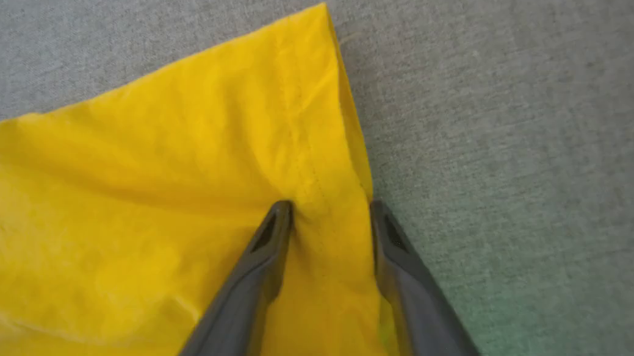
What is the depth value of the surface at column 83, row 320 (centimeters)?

10.7 centimetres

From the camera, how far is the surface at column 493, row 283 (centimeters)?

8.9 centimetres

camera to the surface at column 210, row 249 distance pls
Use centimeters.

9.8 centimetres

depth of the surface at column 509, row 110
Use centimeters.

9.0 centimetres

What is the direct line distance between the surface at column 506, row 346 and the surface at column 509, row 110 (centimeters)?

7.2 centimetres

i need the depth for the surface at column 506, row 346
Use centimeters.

8.8 centimetres

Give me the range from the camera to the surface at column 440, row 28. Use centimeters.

9.6 centimetres

